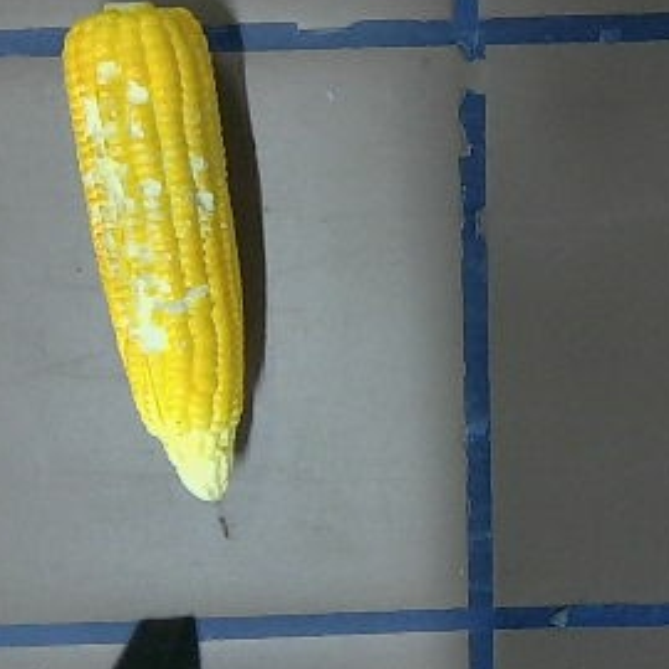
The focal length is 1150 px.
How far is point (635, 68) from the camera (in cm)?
42.9
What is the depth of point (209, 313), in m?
0.403
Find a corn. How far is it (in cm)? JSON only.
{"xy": [139, 80], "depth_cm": 37.8}
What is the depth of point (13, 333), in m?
0.445
